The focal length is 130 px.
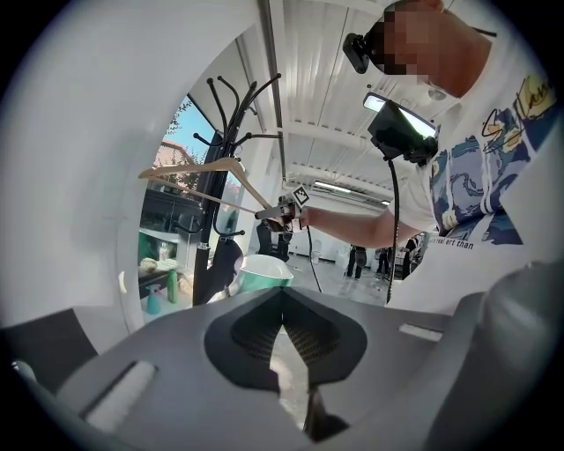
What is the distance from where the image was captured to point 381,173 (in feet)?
8.03

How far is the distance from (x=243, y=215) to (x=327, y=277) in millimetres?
2347

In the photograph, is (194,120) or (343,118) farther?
(343,118)

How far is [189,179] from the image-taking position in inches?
37.28

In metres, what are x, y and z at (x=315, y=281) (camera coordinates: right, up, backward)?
(0.683, -1.201, -2.588)

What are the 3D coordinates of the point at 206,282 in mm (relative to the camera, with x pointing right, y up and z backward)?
(-273, -211, -416)

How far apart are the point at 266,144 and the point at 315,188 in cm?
234.4

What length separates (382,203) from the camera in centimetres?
356.6

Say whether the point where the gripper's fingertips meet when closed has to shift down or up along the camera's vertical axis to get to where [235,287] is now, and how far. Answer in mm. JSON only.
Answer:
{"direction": "down", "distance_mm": 564}

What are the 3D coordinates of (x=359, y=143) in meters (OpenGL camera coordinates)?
(1.236, 1.311, -1.798)

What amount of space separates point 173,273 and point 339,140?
101.75 inches

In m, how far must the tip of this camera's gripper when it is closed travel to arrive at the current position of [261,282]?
1.07

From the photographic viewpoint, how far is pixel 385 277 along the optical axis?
124.85 inches

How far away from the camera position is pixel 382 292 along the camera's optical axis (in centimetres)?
231.4

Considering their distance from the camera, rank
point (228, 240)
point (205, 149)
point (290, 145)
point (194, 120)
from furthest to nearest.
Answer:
point (290, 145)
point (205, 149)
point (194, 120)
point (228, 240)

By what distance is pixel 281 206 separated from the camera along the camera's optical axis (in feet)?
1.38

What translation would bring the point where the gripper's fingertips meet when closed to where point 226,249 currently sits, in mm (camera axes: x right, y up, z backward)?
(-211, -40, -340)

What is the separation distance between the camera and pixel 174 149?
0.70 meters

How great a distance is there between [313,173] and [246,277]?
3003mm

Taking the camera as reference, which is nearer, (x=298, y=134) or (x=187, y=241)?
(x=187, y=241)

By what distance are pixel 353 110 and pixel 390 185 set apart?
235.1cm

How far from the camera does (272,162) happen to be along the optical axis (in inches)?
103.97

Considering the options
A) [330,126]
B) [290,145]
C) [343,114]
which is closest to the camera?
[343,114]

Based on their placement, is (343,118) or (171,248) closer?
(171,248)

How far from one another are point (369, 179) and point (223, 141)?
3.51 meters

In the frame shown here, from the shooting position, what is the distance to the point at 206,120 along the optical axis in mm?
872

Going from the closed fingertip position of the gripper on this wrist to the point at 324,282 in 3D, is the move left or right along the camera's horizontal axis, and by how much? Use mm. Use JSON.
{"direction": "right", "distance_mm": 879}
